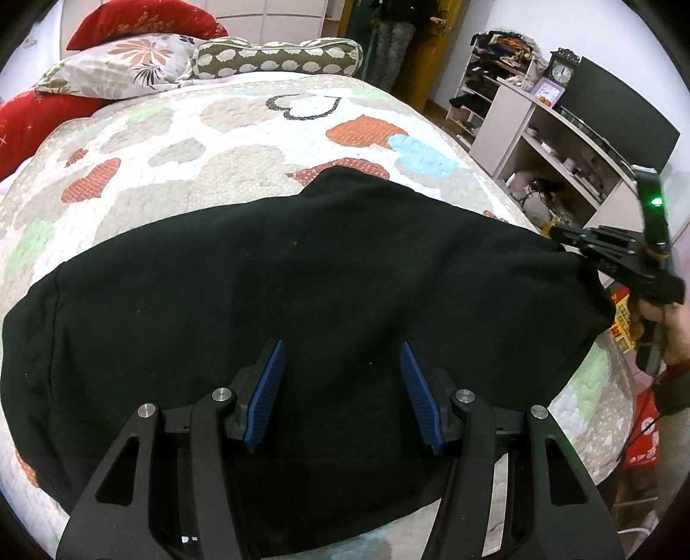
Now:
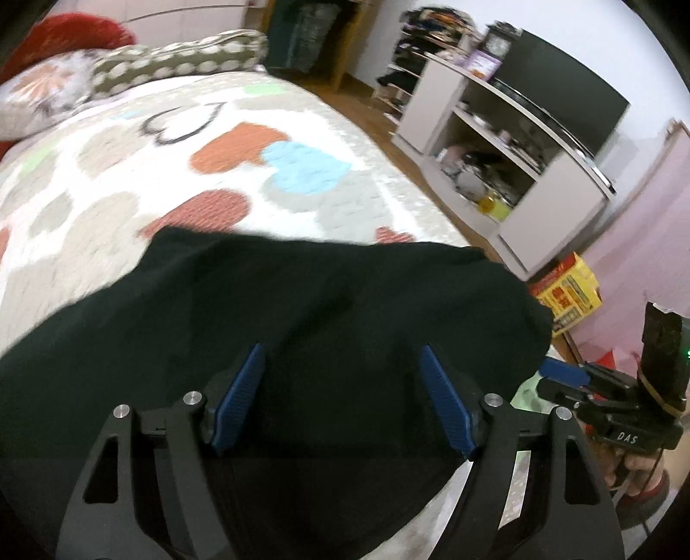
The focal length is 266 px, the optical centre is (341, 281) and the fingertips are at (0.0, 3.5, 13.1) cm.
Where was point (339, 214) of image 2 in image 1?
[455, 195]
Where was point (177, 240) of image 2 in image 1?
[348, 176]
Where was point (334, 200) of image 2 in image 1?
[450, 185]
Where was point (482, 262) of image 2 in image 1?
[561, 253]
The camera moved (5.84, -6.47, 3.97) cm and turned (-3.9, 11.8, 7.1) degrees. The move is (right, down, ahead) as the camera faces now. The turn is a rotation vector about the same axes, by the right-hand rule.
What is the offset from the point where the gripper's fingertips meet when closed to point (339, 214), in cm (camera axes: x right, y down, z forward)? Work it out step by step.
Match in image 1: (455, 195)
Lens distortion: too large to triangulate
Depth by eye ≈ 23.6 cm
Right of the camera ≈ -0.2 cm
Down from the camera ≈ -6.1 cm
Offset = (right, down, depth) - fingertips = (-0.2, -6.1, 23.6) - (0.0, 3.5, 13.1) = (-0.2, -9.6, 10.5) cm
Is that point where the fingertips would close? no
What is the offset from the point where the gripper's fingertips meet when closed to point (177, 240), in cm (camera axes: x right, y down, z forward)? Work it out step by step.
Match in image 1: (348, 176)
Lens distortion: too large to triangulate
Depth by eye ≈ 14.3 cm
Right of the camera ≈ -10.3 cm
Down from the camera ≈ -2.6 cm
Offset = (right, down, depth) - fingertips = (-10.3, -2.6, 14.3) - (0.0, 3.5, 13.1) = (-10.3, -6.1, 1.2) cm
Is that point where the fingertips would close? no
